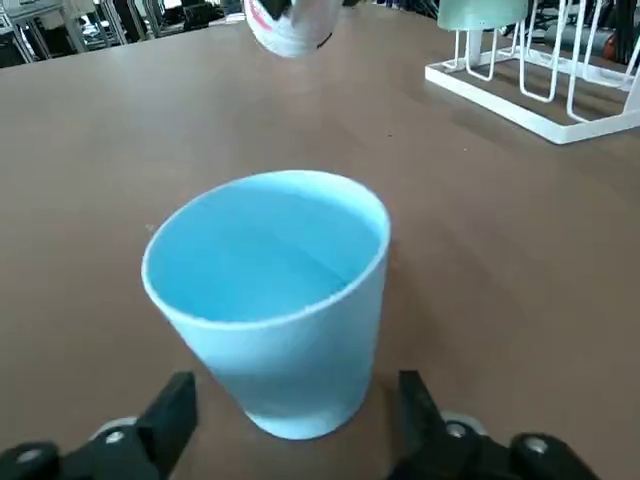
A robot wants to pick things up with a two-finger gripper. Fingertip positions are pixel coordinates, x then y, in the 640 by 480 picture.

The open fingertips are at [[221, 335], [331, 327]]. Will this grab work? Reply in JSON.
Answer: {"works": false, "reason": "too_narrow"}

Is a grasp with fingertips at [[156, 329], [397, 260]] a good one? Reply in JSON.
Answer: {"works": true}

